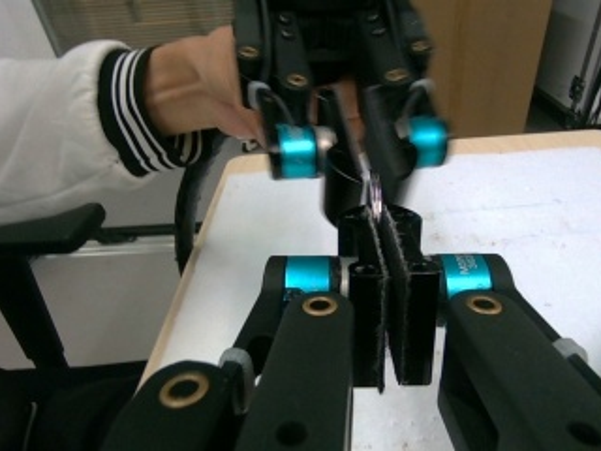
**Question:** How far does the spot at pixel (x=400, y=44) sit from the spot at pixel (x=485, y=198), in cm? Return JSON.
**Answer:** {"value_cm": 35.0}

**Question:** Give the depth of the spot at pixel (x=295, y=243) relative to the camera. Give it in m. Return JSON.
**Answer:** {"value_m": 0.424}

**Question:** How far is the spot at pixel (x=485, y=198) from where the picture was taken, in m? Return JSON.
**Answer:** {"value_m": 0.452}

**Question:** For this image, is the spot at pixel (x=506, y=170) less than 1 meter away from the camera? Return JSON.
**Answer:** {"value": true}

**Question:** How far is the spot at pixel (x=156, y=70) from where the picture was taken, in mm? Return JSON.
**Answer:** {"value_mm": 247}

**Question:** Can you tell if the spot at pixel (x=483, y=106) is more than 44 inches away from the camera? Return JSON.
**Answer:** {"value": true}

